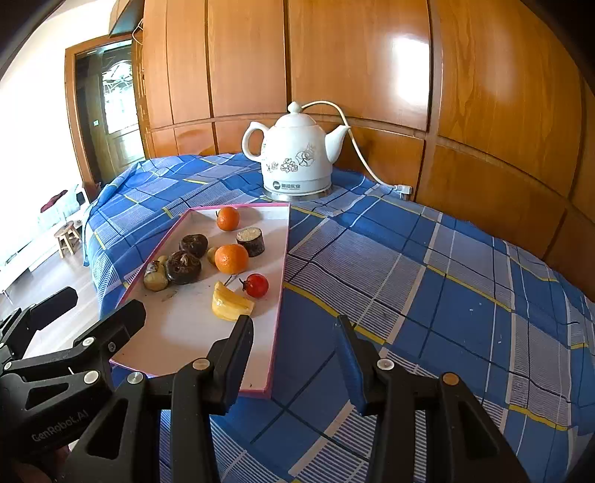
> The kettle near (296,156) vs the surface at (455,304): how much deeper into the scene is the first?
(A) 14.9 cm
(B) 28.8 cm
A
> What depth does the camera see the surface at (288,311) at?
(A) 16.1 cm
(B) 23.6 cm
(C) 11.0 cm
B
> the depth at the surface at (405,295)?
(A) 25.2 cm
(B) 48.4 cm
A
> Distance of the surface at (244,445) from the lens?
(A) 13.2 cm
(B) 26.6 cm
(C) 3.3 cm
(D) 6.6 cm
A
